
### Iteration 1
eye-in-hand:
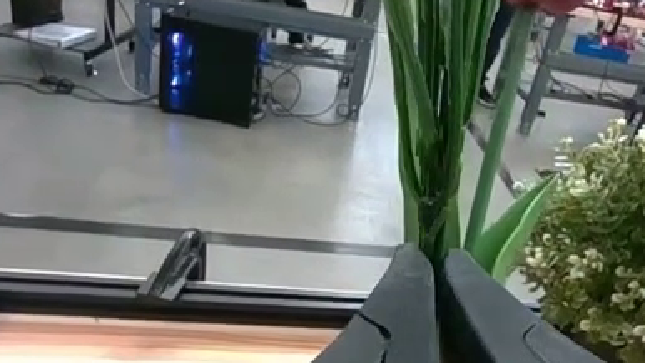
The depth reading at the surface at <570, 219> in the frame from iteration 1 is one foot.
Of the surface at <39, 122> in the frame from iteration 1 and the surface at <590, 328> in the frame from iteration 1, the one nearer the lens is the surface at <590, 328> in the frame from iteration 1.

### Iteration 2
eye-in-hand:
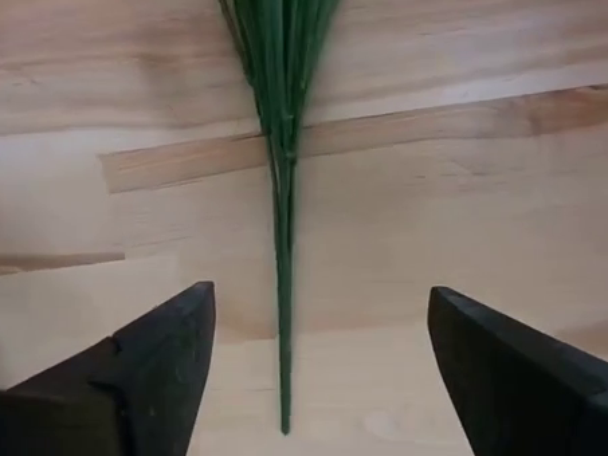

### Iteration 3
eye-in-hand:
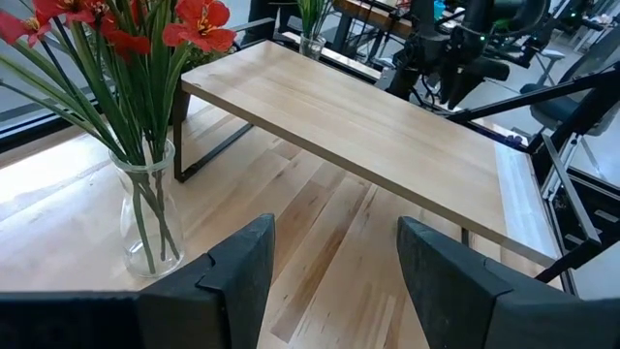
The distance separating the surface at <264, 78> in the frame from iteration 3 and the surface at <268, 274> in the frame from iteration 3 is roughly one foot.

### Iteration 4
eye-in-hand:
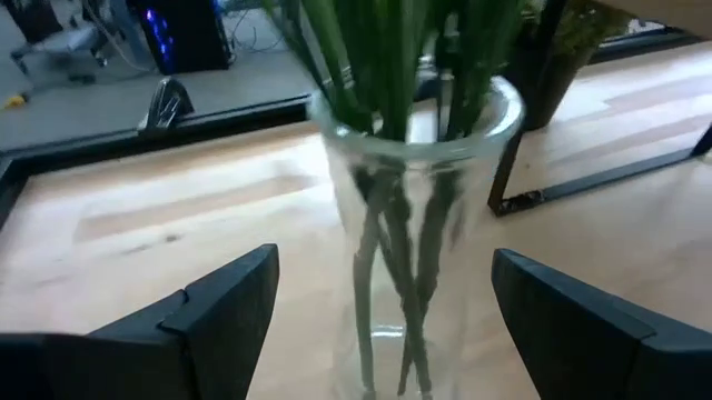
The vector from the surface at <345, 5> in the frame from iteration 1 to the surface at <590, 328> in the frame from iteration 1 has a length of ten feet.

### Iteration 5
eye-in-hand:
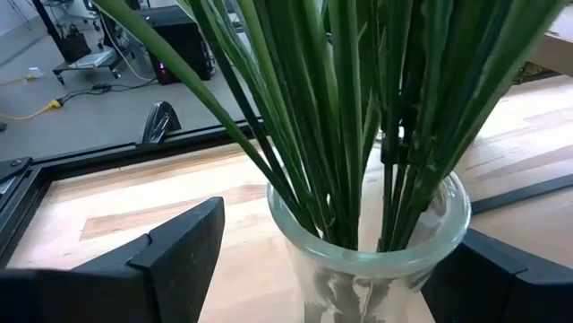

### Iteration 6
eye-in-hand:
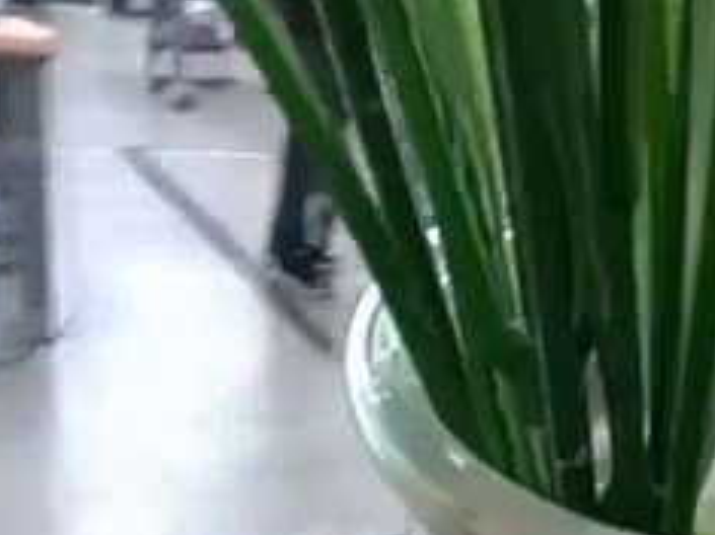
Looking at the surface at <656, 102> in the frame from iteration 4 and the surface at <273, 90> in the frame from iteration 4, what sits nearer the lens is the surface at <656, 102> in the frame from iteration 4.
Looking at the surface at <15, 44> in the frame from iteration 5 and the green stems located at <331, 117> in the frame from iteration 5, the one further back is the surface at <15, 44> in the frame from iteration 5.
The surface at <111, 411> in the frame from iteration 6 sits nine feet from the camera.
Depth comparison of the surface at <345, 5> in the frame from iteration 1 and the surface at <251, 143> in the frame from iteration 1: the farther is the surface at <345, 5> in the frame from iteration 1.
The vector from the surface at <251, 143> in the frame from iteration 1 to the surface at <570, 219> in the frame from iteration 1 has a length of eight feet.
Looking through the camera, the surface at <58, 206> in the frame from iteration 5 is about one foot away.
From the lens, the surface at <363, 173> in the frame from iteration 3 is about one foot away.
